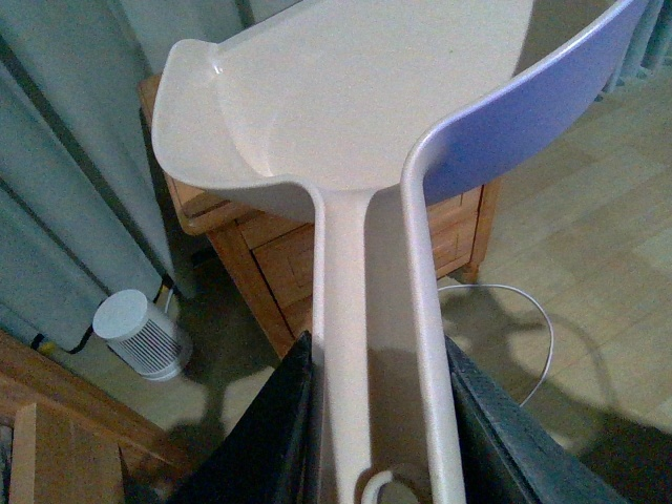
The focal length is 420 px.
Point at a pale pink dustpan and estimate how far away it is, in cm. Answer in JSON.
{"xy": [347, 95], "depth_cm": 22.5}
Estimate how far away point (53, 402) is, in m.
0.477
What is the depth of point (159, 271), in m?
0.959
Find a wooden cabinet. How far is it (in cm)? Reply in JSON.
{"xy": [264, 263], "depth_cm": 55.7}
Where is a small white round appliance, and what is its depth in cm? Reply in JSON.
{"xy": [141, 333], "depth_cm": 77.3}
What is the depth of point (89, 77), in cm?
63.7
